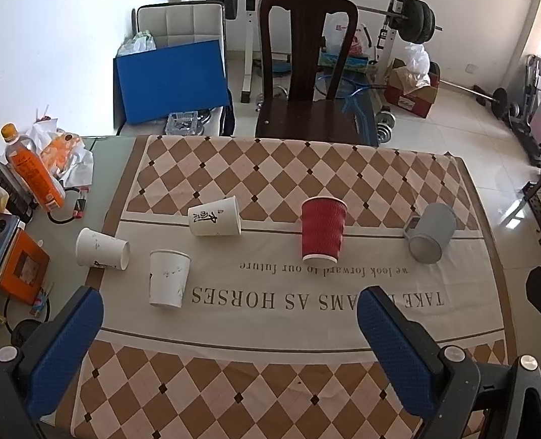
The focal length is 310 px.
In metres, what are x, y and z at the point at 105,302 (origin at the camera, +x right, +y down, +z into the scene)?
(-0.292, 0.155, 0.489)

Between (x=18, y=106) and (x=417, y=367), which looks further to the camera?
(x=18, y=106)

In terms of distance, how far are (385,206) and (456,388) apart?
0.63m

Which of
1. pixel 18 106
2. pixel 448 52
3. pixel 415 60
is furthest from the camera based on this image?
pixel 448 52

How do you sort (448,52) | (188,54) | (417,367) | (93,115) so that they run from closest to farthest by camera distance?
1. (417,367)
2. (93,115)
3. (188,54)
4. (448,52)

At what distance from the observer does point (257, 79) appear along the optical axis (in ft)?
7.07

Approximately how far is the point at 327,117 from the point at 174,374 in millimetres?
1226

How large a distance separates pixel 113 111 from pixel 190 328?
989 mm

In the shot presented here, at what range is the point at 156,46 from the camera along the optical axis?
1.18 metres

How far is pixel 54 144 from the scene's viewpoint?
607 mm

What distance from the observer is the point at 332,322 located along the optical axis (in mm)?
514

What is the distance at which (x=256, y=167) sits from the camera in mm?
690

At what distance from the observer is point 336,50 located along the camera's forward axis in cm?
186.7

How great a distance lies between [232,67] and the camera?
2.22 meters

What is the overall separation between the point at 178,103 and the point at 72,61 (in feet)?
1.65

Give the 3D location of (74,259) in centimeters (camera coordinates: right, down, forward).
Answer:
(-38.6, 8.7, 52.5)

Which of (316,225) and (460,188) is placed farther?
(460,188)

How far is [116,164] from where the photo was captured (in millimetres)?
663

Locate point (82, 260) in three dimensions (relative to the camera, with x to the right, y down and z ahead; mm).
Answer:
(-331, 80, 476)

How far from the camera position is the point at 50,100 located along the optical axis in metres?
0.64

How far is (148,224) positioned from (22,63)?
1.701ft

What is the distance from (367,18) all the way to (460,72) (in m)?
1.09
